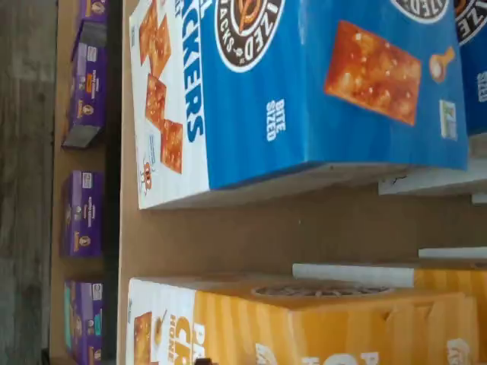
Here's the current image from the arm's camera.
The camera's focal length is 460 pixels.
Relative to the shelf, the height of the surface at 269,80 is 191 millimeters.
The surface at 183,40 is 114 millimeters above the shelf.
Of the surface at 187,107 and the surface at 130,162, the surface at 187,107 is higher.
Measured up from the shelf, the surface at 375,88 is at 218 millimeters.
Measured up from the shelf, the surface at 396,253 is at 0 millimeters.
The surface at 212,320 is 154 millimeters above the shelf.
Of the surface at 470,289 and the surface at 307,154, the surface at 307,154 is higher.
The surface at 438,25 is 219 millimeters above the shelf.
